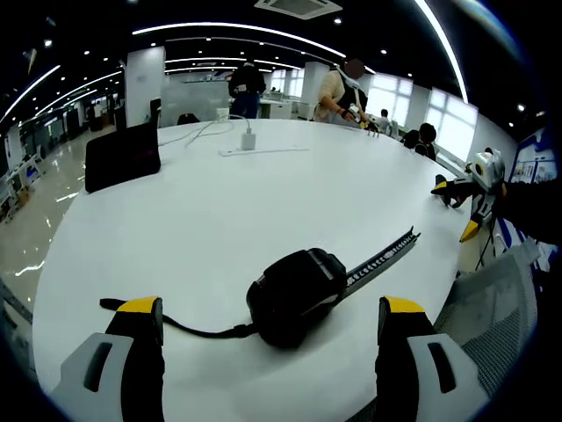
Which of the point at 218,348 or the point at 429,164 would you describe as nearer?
the point at 218,348

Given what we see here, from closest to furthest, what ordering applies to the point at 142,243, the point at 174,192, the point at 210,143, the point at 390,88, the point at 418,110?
1. the point at 142,243
2. the point at 174,192
3. the point at 210,143
4. the point at 418,110
5. the point at 390,88

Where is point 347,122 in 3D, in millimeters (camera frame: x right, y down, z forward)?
(618, -806, 1421)

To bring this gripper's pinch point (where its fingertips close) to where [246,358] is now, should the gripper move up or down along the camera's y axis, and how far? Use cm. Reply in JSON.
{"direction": "down", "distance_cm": 7.5}

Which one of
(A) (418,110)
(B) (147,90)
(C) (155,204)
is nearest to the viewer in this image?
(C) (155,204)

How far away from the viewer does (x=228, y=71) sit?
4637 millimetres

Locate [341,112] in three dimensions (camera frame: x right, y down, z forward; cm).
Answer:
(50.4, -79.7, 125.3)

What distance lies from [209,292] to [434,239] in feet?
1.465

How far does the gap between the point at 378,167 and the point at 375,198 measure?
0.939 ft

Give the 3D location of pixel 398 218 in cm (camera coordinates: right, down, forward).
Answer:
(26.8, 0.9, 35.1)

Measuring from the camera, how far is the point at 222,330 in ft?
0.500

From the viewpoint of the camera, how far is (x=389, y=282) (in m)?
0.217

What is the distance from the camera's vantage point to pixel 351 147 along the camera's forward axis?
0.789 metres

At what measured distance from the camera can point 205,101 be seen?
94.5 centimetres

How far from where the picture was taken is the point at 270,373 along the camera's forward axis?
0.123 meters

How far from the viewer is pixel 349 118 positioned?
1240 millimetres

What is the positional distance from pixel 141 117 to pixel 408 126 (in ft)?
23.576

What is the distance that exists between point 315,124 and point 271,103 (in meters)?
2.225

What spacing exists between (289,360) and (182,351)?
0.103 metres

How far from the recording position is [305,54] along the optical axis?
426.5 cm

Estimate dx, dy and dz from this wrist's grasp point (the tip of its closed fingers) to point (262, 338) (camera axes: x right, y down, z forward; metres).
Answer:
(-0.017, 0.061, 0.035)

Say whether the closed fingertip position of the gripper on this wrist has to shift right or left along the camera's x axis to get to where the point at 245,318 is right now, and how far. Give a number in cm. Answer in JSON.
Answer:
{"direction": "left", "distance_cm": 3.6}

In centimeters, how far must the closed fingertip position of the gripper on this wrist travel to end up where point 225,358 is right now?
9.1

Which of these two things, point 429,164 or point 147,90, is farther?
point 147,90

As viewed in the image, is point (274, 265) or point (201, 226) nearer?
point (274, 265)

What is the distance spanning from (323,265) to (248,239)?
15.2 centimetres

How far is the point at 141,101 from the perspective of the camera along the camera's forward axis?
9.745ft
